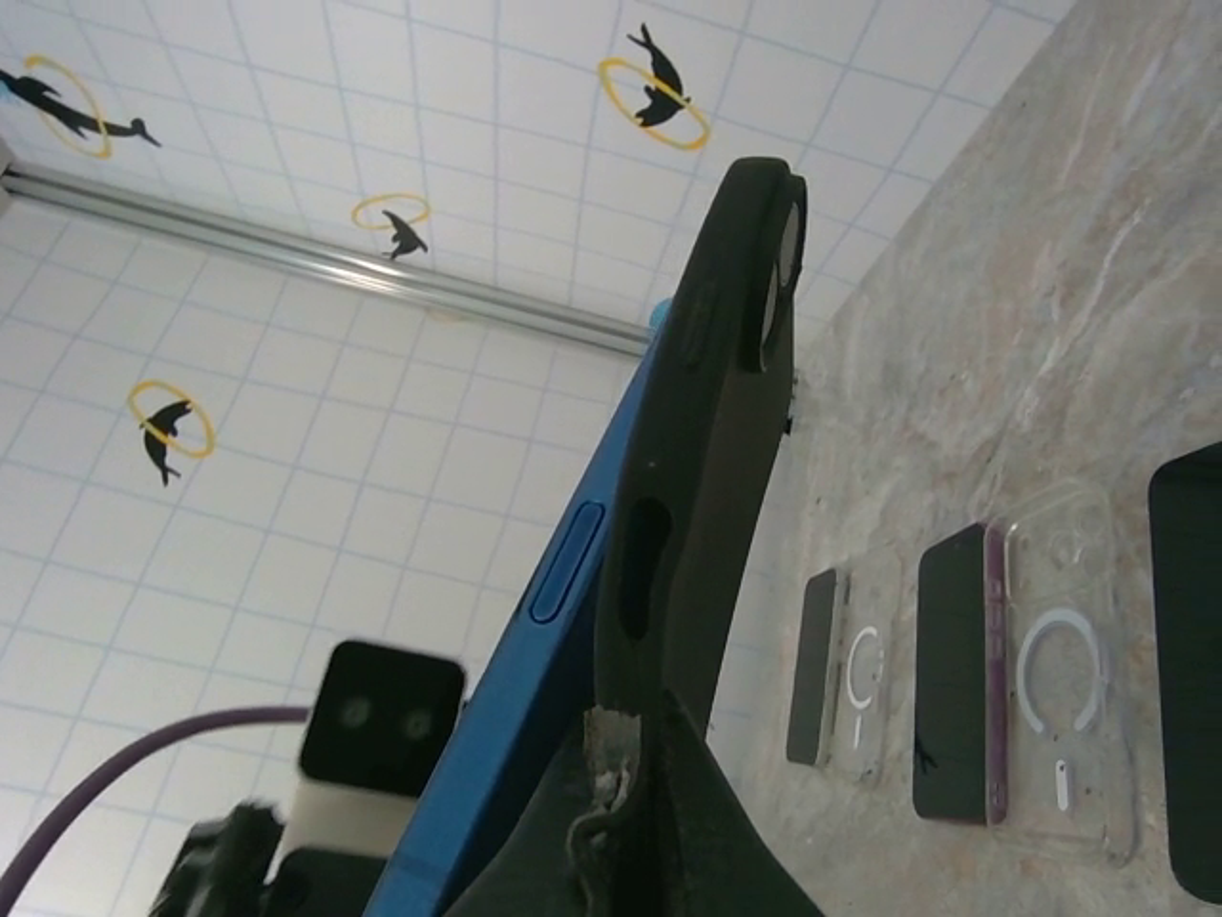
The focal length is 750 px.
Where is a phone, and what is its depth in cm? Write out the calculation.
Location: (961, 583)
Opposite edges: (958, 820), (965, 529)
Size in pixels = √((965 - 958)² + (820 - 529)²) = 291 px
Actual size ≈ 14.5 cm
Distance from the camera = focal length · actual size / size in pixels = 750 · 14.5 / 291 = 37.4 cm
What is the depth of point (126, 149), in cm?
79.3
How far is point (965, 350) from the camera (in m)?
0.48
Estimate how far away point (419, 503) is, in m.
0.81
